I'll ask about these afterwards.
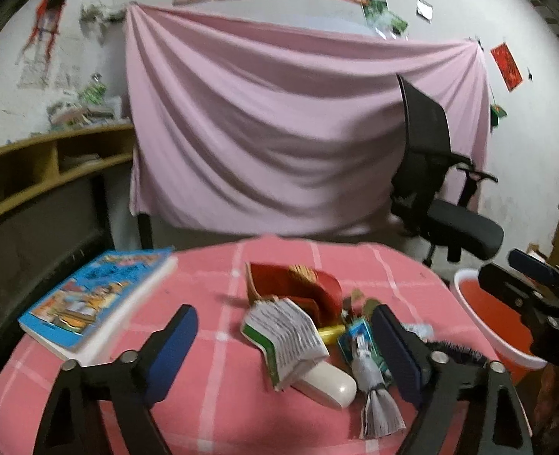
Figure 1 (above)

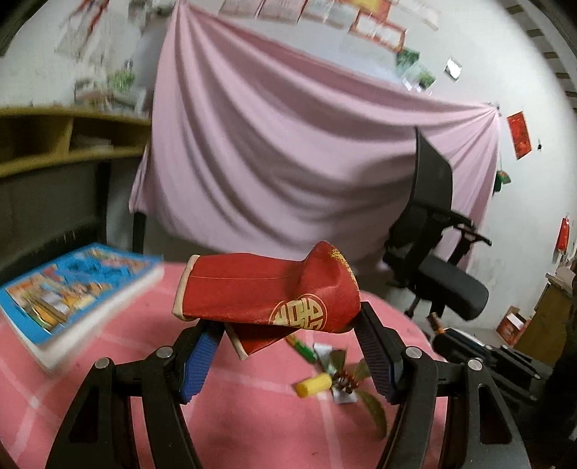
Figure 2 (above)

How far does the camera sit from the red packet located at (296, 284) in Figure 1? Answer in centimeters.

18.4 cm

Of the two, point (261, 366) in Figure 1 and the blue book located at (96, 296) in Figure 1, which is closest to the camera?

Point (261, 366) in Figure 1

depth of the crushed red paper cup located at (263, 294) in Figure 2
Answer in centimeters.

8.9 cm

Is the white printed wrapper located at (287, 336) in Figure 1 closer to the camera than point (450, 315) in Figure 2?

Yes

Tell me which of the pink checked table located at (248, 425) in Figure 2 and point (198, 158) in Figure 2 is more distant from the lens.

Point (198, 158) in Figure 2

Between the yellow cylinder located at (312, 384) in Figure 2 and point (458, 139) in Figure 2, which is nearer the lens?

The yellow cylinder located at (312, 384) in Figure 2

